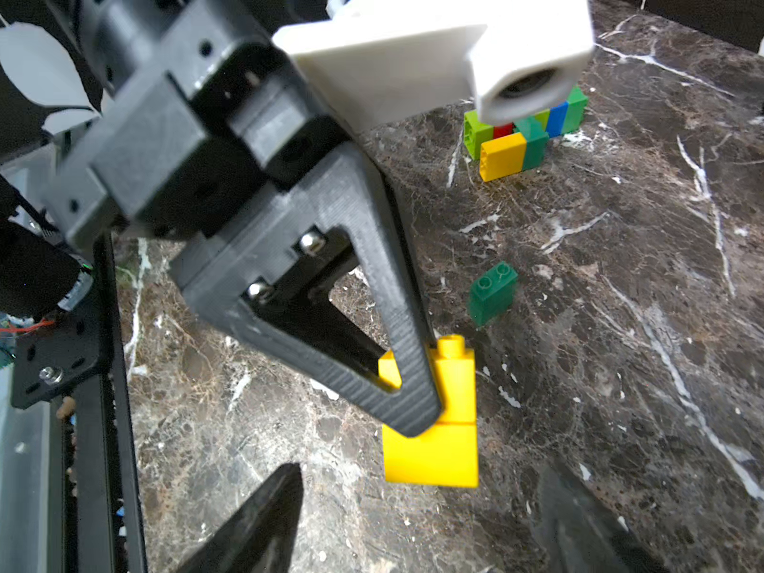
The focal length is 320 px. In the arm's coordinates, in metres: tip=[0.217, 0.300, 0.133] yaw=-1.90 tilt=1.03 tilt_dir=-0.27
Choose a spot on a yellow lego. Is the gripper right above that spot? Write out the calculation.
Yellow lego: at (437, 446)
Spot straight below the gripper: (421, 481)
Error right in the image ~ 0.006 m
Error up in the image ~ 0.010 m
Image right, in the arm's axes = (cos(yaw), sin(yaw)) = (cos(-1.90), sin(-1.90)) = (-0.323, -0.946)
Image up, in the arm's axes = (-sin(yaw), cos(yaw)) = (0.946, -0.323)
Move = error right * image right + error up * image up = 0.006 * (-0.323, -0.946) + 0.010 * (0.946, -0.323) = (0.008, -0.009) m
Goal = tip + move = (0.217, 0.300) + (0.008, -0.009) = (0.225, 0.291) m
Length of the move = sqrt(0.008**2 + (-0.009)**2) = 0.012 m
Lined up (within 0.02 m)? 0.012 < 0.02, so yes
